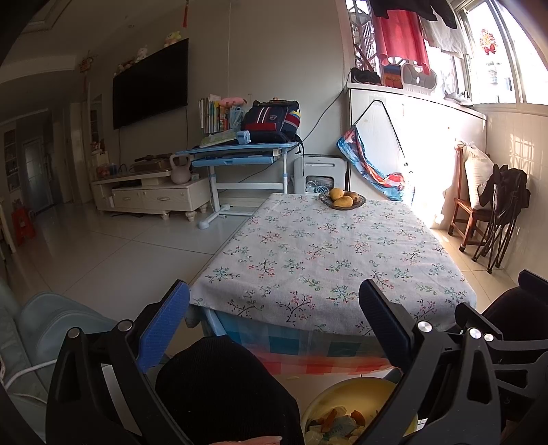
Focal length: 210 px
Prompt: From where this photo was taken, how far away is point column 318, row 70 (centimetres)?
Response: 127.2 cm

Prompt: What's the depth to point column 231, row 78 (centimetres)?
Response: 142.7 cm

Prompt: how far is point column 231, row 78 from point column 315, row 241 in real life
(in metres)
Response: 1.624 m

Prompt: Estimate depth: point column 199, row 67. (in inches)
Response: 55.6 in

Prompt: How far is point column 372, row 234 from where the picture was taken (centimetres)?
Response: 46.4 cm

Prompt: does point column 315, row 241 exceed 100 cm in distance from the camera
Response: no

